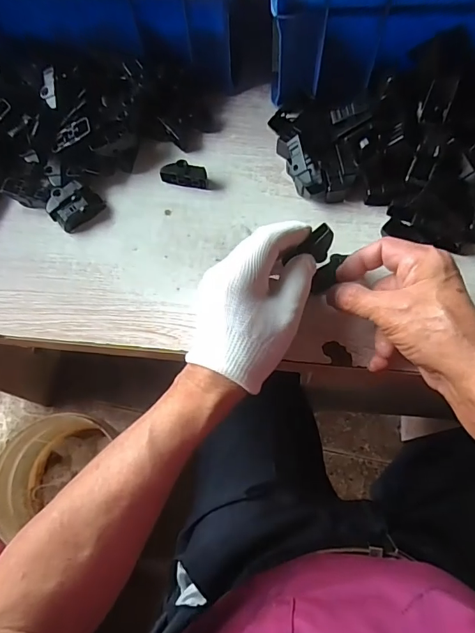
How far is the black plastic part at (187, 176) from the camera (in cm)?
42.8
